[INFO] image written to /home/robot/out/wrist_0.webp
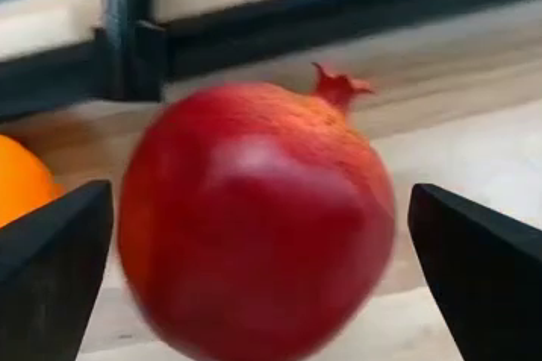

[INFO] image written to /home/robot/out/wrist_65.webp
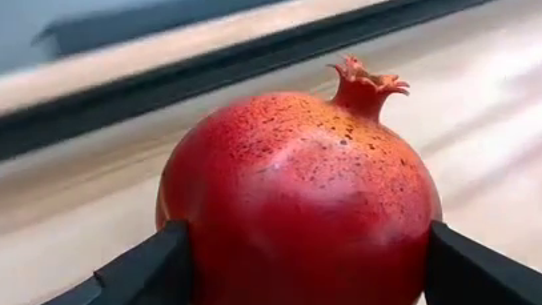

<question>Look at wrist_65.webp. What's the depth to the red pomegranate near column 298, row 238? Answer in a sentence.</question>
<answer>Along the camera's viewing axis, the red pomegranate near column 298, row 238 is 93 mm out.</answer>
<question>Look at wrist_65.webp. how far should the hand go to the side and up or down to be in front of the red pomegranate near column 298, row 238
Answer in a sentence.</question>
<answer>Along its own axes, the gripper should go toward the red pomegranate near column 298, row 238 by 5 mm to the left and 9 mm up.</answer>
